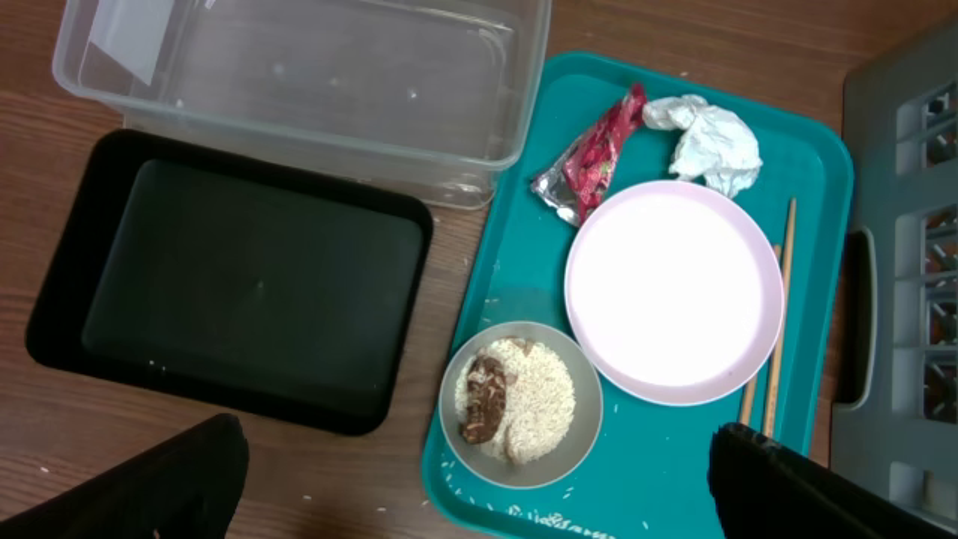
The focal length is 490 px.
- Would a small leftward step of the gripper, as seen by the wrist camera, shrink its side-to-side gap to the white tissue?
- no
- If you were moving the white tissue instead, would you move it right or left, as the camera sees it, to put it dead centre?
- left
- Want the teal tray at (636, 487) farther from the image centre? Push it from which side, left or right?
- left
